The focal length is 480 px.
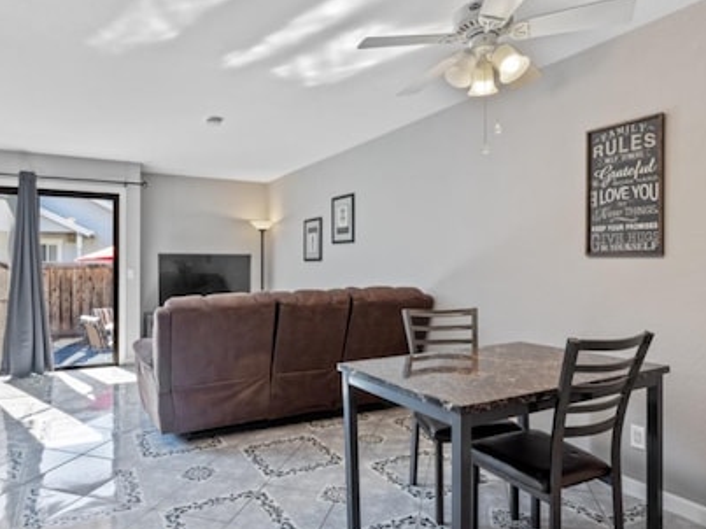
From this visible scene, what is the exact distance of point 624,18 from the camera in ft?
6.38

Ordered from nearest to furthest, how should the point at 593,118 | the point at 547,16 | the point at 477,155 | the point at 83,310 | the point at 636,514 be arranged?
the point at 547,16 → the point at 636,514 → the point at 593,118 → the point at 477,155 → the point at 83,310

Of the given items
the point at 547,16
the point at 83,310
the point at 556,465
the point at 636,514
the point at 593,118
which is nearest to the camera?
the point at 556,465

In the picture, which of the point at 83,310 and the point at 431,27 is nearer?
the point at 431,27

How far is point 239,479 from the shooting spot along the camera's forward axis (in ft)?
8.40

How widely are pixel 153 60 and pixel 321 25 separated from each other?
3.52 ft

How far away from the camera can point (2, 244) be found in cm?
511

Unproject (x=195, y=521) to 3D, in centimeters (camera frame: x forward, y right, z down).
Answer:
(211, -72, 117)

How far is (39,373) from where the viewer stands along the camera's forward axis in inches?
193

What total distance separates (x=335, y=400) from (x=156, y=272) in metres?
3.52

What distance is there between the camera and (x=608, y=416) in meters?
2.63

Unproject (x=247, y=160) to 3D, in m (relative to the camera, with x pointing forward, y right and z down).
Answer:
(5.52, -1.22, -1.19)

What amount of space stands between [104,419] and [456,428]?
3062 millimetres

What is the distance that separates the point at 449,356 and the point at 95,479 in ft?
6.59

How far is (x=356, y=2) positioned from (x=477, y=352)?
1747 millimetres

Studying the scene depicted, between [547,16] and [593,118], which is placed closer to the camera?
[547,16]

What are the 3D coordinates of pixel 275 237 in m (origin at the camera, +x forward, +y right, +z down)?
(6.60, -1.07, -0.36)

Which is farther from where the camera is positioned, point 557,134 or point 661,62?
point 557,134

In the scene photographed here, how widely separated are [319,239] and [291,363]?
2420mm

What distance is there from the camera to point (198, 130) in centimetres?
430

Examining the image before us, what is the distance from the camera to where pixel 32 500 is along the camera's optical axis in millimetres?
2257

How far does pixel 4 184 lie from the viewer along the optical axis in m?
4.92

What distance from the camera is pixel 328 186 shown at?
5.43 m
